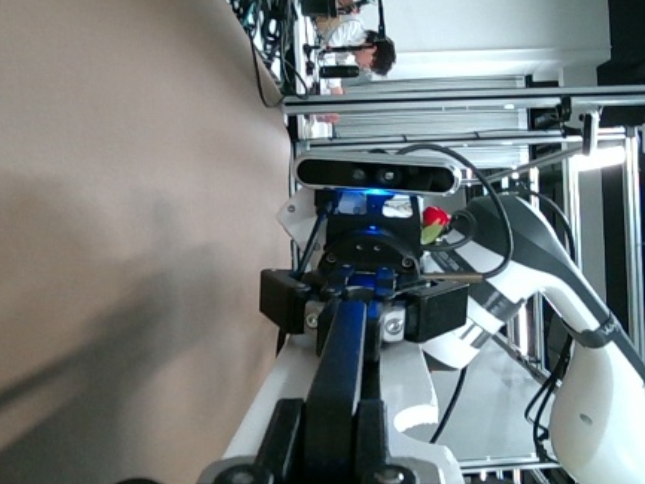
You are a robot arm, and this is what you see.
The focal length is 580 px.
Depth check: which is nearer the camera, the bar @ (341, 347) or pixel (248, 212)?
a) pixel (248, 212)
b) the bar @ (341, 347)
b
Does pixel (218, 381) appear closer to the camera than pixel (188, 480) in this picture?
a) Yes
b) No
b
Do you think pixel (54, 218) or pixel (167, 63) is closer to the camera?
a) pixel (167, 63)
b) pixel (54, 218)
b
